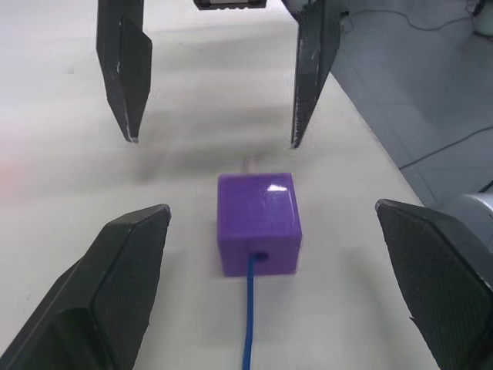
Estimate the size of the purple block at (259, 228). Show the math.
Real size ≈ 3.7 cm
Endpoints: (258, 174), (260, 274)
Size in the image = √((260 − 258)² + (274 − 174)²) = 100 px
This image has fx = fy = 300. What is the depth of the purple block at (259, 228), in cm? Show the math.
Depth = focal length × real size ÷ size in the image = 300 × 3.7 ÷ 100 = 11.1 cm
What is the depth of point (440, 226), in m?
0.071
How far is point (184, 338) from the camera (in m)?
0.105
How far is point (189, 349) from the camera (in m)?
0.102
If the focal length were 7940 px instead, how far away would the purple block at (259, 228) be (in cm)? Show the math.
Depth = focal length × real size ÷ size in the image = 7940 × 3.7 ÷ 100 = 293.8 cm
